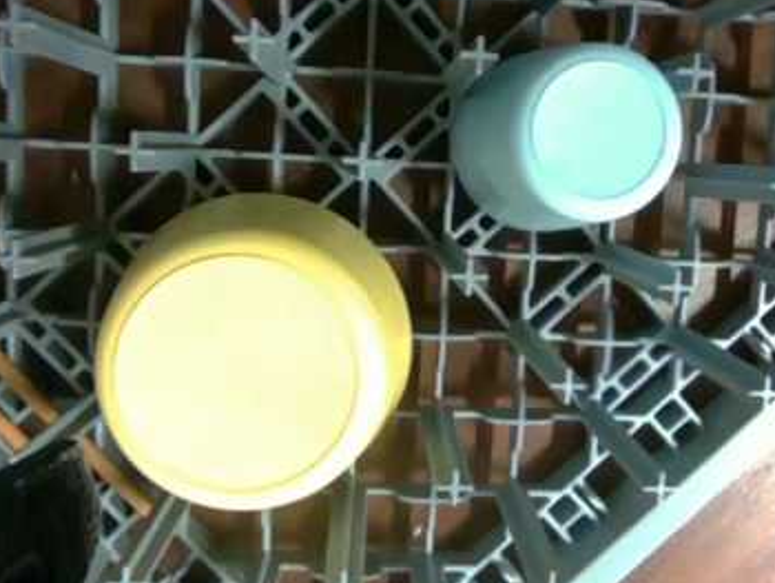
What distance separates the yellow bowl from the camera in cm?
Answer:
23.9
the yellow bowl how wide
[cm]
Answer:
10.1
